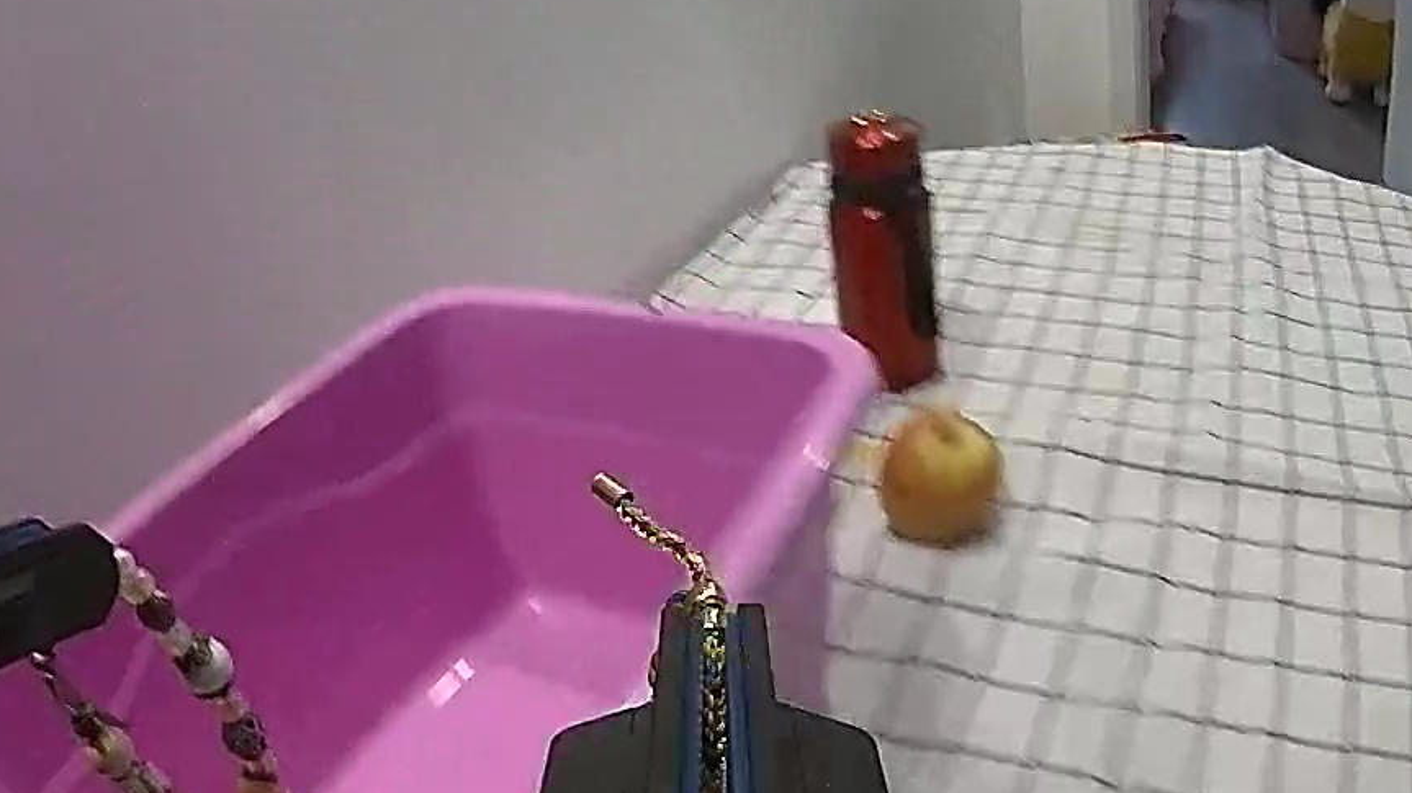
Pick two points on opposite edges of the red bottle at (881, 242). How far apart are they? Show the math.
True span ≈ 18.9 cm
Endpoints: (872, 112), (892, 388)
Apparent span = √((892 - 872)² + (388 - 112)²) = 277 px
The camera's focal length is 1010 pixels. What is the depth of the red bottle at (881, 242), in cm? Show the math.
Distance = focal length × true span / apparent span = 1010 × 18.9 / 277 = 68.9 cm
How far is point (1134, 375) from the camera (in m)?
0.67
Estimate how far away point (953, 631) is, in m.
0.50
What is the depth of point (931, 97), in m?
1.52
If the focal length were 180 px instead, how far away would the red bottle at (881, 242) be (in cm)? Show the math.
Distance = focal length × true span / apparent span = 180 × 18.9 / 277 = 12.3 cm
